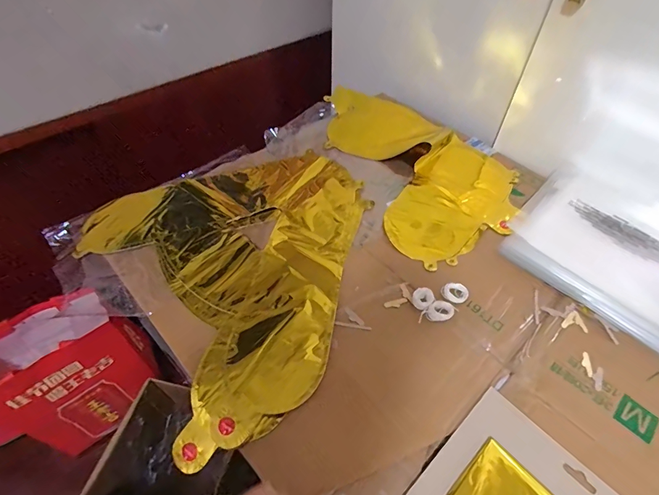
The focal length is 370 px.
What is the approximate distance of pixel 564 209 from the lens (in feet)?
1.692

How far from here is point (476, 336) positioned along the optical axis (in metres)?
0.410

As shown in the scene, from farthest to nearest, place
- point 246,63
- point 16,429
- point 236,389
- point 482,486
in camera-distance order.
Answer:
point 16,429, point 246,63, point 236,389, point 482,486

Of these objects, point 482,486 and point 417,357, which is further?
point 417,357

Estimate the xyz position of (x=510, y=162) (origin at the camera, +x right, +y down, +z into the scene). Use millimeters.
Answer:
(301, -142, 617)

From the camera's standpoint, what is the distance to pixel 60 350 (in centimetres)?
78.3

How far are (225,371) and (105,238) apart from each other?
26.5cm

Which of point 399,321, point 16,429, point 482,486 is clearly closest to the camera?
point 482,486

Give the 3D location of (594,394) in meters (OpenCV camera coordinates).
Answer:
(0.266, 0.147, 0.372)

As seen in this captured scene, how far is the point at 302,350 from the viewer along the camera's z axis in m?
0.392

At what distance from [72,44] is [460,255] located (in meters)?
0.725

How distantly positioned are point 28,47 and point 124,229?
1.020 ft

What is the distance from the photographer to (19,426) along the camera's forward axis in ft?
3.528

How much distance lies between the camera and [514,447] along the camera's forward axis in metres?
0.338

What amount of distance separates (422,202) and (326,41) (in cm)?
63.0

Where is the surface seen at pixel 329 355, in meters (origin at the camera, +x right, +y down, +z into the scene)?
(0.000, 0.113, 0.391)

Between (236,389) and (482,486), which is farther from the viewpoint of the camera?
(236,389)

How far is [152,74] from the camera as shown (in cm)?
100.1

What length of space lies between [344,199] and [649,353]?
395 mm

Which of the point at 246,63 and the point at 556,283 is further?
the point at 246,63

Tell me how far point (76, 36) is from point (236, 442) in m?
0.709

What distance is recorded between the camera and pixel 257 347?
39.7cm

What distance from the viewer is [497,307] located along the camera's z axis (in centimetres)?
43.7
